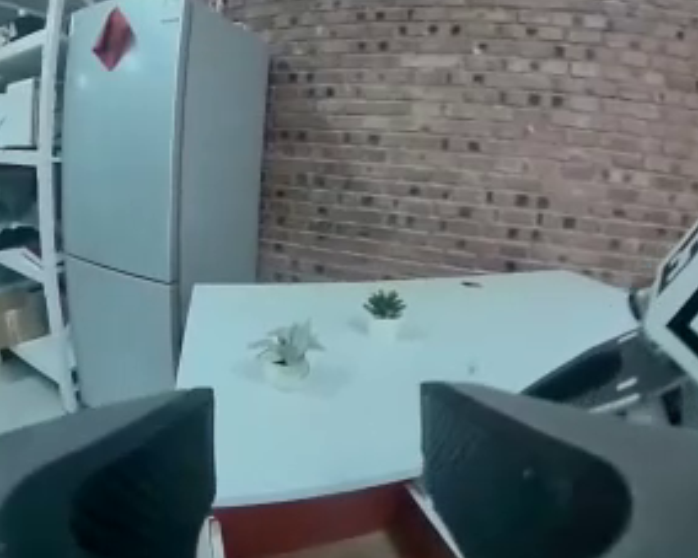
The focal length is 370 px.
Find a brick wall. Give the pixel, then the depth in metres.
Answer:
[571, 52], 0.984 metres

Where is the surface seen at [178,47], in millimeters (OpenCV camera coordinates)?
(-428, -570, 747)

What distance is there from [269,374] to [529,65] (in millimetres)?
1202

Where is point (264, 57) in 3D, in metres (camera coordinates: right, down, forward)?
(-0.299, -0.793, 1.151)

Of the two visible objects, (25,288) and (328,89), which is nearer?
(328,89)

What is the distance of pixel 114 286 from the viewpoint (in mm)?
1010

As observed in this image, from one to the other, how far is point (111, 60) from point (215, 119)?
0.351 meters

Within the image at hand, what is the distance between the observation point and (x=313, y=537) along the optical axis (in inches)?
19.92

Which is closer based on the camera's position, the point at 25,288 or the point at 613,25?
the point at 613,25

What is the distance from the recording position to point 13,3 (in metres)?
1.085

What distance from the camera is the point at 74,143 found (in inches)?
35.62

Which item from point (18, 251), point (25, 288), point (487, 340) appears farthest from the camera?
point (25, 288)

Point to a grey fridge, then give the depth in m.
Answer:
[153,173], 0.865 m

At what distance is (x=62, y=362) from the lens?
3.746 feet

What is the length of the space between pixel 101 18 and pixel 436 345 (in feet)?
4.020

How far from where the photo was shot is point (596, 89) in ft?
3.294

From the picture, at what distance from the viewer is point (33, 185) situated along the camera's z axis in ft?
5.283

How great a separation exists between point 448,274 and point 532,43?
2.760 ft

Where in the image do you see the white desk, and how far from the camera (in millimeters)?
[495, 310], 842 millimeters

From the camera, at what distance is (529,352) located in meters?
0.667
